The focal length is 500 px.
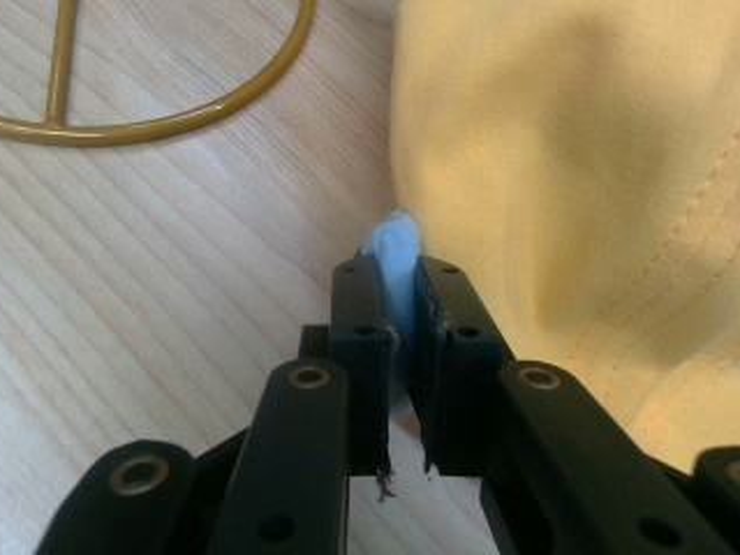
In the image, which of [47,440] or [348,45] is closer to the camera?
[47,440]

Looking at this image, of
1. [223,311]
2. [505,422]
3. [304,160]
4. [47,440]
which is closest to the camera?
[505,422]

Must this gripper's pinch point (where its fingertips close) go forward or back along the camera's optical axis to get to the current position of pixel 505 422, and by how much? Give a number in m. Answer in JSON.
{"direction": "back", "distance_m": 0.043}

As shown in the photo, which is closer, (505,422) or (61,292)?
(505,422)

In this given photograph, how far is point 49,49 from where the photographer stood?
0.148m

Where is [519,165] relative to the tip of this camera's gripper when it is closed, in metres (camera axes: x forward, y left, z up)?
(0.016, -0.035, 0.035)

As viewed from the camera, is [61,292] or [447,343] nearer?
[447,343]

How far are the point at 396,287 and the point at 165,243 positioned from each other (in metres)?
0.076

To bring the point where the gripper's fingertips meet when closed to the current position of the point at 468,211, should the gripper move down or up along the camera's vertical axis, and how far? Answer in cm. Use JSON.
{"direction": "up", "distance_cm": 2.3}

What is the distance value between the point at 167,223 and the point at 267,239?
1.14 inches

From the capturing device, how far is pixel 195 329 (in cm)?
13.6

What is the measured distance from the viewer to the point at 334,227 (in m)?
0.160

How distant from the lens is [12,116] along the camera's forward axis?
13.7cm

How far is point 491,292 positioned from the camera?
0.455ft

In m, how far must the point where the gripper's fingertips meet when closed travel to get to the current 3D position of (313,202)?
0.061

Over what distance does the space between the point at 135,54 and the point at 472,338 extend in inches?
5.71

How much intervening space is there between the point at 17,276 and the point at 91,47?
0.253 ft

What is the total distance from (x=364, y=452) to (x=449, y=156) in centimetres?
7.6

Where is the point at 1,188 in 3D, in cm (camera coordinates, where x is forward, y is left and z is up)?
(13.0, 10.0, 2.4)

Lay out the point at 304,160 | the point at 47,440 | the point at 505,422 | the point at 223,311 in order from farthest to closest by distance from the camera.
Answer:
the point at 304,160
the point at 223,311
the point at 47,440
the point at 505,422

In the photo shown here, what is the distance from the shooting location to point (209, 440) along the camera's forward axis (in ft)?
0.421

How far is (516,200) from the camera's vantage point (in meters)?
0.133

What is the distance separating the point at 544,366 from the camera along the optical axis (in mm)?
76

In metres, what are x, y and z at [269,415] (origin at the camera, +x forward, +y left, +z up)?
(0.064, 0.013, -0.018)

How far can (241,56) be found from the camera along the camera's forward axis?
0.169 metres

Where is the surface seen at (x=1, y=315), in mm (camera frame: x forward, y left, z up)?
(121, 93, -10)

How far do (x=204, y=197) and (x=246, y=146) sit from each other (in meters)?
0.023
